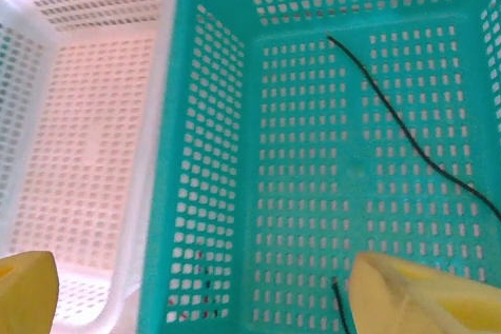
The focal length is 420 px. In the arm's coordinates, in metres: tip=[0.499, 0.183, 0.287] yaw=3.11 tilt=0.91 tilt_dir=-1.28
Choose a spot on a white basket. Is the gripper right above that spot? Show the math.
White basket: at (37, 153)
Spot straight below the gripper: (328, 285)
Offset right in the picture ≈ -0.313 m
Offset up in the picture ≈ 0.142 m
Picture right, in the arm's axes = (cos(yaw), sin(yaw)) = (cos(3.11), sin(3.11)) = (-1.000, 0.032)
Picture up, in the arm's axes = (-sin(yaw), cos(yaw)) = (-0.032, -1.000)
Move = offset right * picture right + offset up * picture up = -0.313 * (-1.000, 0.032) + 0.142 * (-0.032, -1.000) = (0.308, -0.152) m
Goal = tip + move = (0.499, 0.183) + (0.308, -0.152) = (0.807, 0.031) m
Distance to move = sqrt(0.308^2 + (-0.152)^2) = 0.343 m
Lined up (within 0.02 m)? 0.343 >= 0.02, so no
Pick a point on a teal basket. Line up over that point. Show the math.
Teal basket: at (288, 174)
Spot straight below the gripper: (328, 285)
Offset right in the picture ≈ -0.025 m
Offset up in the picture ≈ 0.091 m
Picture right, in the arm's axes = (cos(yaw), sin(yaw)) = (cos(3.11), sin(3.11)) = (-1.000, 0.032)
Picture up, in the arm's axes = (-sin(yaw), cos(yaw)) = (-0.032, -1.000)
Move = offset right * picture right + offset up * picture up = -0.025 * (-1.000, 0.032) + 0.091 * (-0.032, -1.000) = (0.022, -0.092) m
Goal = tip + move = (0.499, 0.183) + (0.022, -0.092) = (0.521, 0.091) m
Distance to move = sqrt(0.022^2 + (-0.092)^2) = 0.095 m
Lined up before moving (within 0.02 m)? 0.095 >= 0.02, so no
